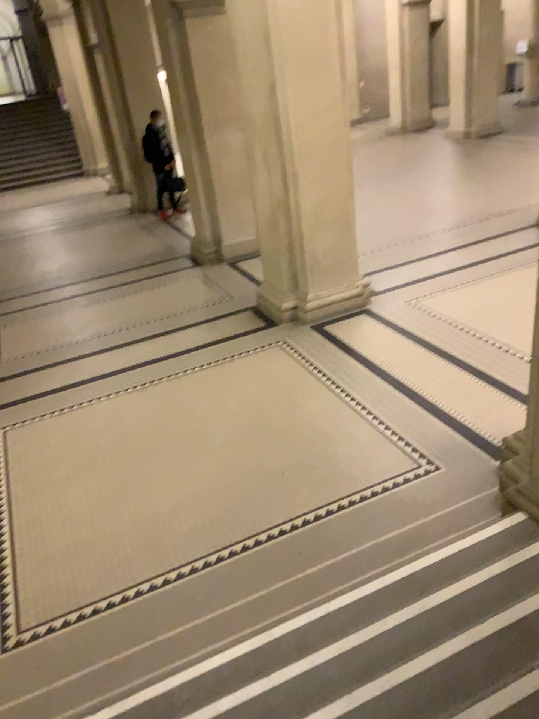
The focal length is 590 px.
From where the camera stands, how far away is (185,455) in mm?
4375

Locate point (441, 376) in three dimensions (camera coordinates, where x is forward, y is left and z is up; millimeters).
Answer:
(4785, -1389, -199)

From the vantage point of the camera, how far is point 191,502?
388 centimetres

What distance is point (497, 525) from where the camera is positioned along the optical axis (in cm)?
324

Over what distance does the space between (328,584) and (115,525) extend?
1.44 metres

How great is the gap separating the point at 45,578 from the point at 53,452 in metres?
1.36

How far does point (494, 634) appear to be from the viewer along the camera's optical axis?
222 centimetres

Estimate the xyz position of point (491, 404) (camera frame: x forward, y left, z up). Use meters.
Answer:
(4.40, -1.65, -0.39)

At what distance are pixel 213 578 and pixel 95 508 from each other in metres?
1.07

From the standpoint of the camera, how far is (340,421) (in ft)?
14.8

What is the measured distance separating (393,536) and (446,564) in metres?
0.53

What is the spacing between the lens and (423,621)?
8.14 feet

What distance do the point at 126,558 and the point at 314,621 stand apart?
4.17 ft

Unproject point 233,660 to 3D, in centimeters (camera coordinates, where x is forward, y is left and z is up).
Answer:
(264, 16, -137)

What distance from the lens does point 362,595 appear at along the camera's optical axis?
9.17 ft

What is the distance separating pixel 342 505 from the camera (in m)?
3.68

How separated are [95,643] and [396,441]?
90.0 inches

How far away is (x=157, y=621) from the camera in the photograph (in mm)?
3074
